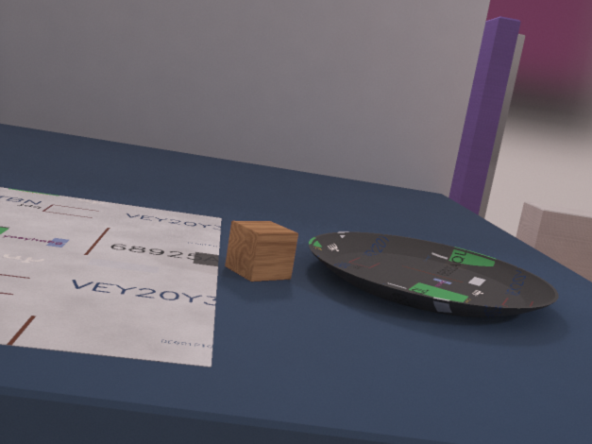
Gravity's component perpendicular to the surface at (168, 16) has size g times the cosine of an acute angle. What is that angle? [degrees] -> 90°.
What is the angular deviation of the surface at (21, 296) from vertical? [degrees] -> 90°.
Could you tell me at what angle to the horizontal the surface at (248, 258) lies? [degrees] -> 90°.
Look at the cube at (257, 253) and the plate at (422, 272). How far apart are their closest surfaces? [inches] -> 0.7 inches.
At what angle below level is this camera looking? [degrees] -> 11°.
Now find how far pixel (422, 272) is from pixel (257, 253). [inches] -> 5.5 inches.
